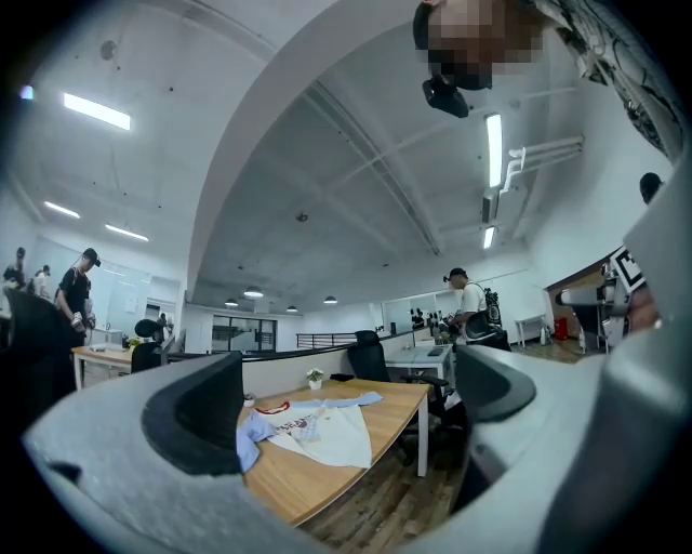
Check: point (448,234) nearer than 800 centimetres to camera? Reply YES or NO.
YES
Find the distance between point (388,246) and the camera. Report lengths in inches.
191.3 inches
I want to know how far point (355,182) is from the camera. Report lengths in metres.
2.667 metres
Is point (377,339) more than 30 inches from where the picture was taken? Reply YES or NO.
YES
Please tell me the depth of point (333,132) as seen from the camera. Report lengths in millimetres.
1807 millimetres
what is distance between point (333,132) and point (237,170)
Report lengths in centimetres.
163.9 centimetres
